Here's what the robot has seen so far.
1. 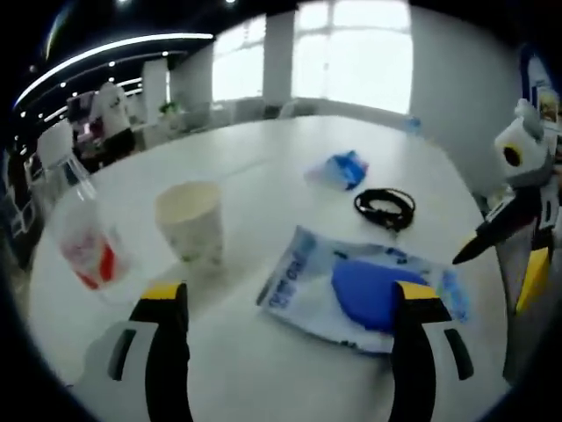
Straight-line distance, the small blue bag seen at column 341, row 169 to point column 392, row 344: 31.7 cm.
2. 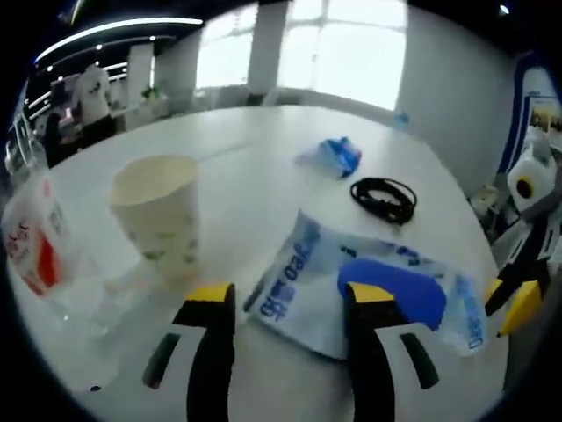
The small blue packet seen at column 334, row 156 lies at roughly 30.3 cm from the camera.
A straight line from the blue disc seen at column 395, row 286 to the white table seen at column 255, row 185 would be 20.6 cm long.
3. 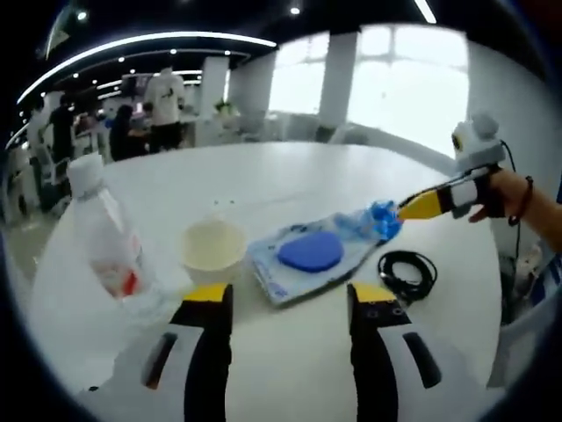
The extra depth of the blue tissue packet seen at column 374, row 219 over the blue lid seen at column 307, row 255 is 8.9 cm.
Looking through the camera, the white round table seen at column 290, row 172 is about 59.3 cm away.
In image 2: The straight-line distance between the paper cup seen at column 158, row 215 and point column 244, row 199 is 14.1 cm.
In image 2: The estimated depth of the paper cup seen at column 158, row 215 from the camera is 8.0 cm.
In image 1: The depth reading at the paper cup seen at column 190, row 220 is 12.3 cm.
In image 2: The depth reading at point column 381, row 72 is 159.0 cm.
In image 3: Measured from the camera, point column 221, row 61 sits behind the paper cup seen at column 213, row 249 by 382.0 cm.
